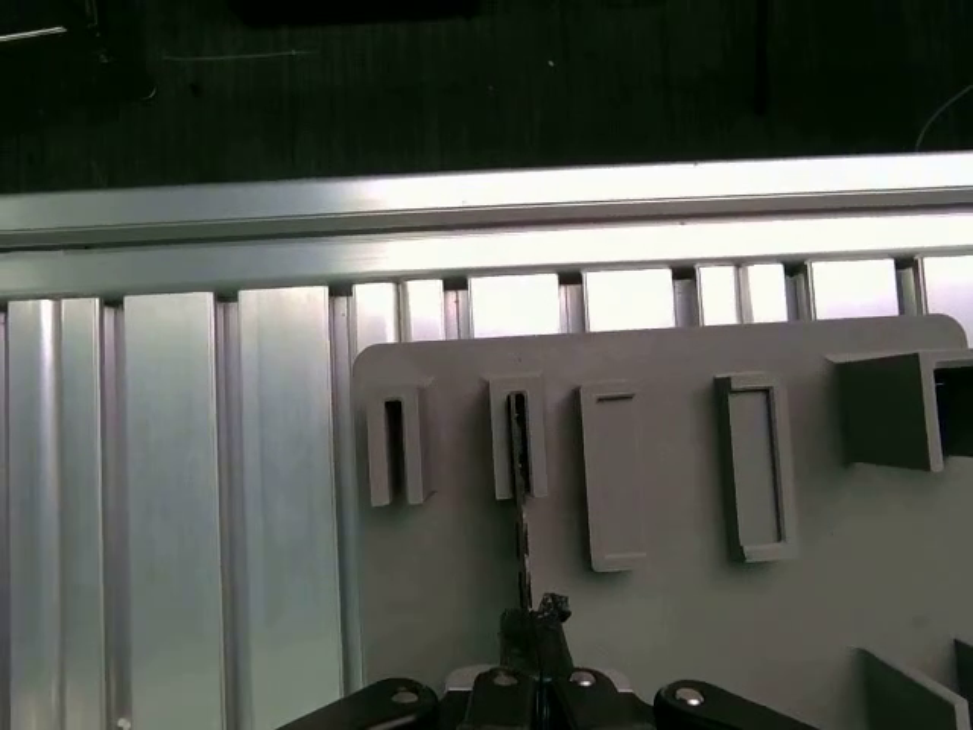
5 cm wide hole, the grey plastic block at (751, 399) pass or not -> Yes
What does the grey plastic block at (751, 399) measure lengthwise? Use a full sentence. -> The estimate for the length of the grey plastic block at (751, 399) is 5.9 cm.
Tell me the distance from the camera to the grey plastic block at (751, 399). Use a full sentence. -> Seen from the camera, the grey plastic block at (751, 399) lies at a depth of 19.1 cm.
